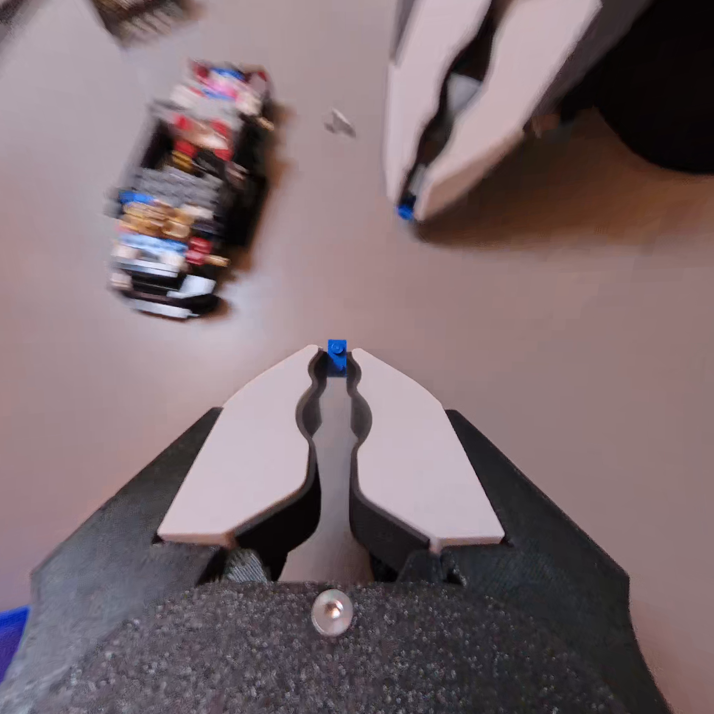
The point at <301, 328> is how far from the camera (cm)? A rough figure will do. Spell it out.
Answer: Eighteen centimetres
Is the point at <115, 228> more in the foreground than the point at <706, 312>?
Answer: No
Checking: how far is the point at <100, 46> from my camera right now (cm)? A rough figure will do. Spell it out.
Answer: Twenty-six centimetres
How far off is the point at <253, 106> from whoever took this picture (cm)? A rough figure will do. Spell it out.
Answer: Twenty-one centimetres
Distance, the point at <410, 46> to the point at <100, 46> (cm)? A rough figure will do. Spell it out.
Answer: Twenty-six centimetres
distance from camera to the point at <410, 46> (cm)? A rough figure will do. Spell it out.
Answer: Sixteen centimetres
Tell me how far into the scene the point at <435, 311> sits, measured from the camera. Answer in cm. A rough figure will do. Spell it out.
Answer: Nineteen centimetres
